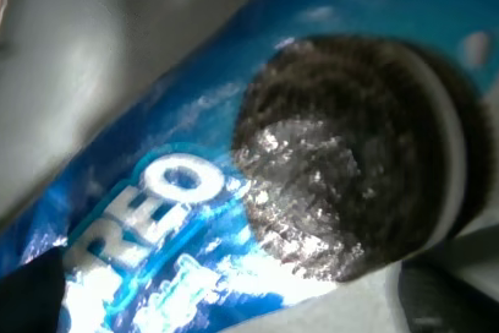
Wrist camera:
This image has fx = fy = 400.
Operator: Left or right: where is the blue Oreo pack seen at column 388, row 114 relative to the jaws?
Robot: I'm going with right.
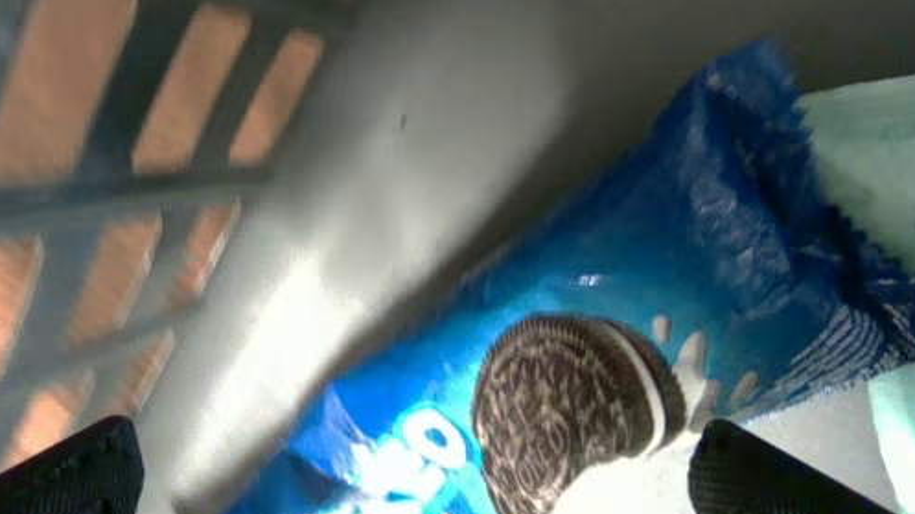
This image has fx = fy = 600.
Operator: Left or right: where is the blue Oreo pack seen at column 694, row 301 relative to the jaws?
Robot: I'm going with right.
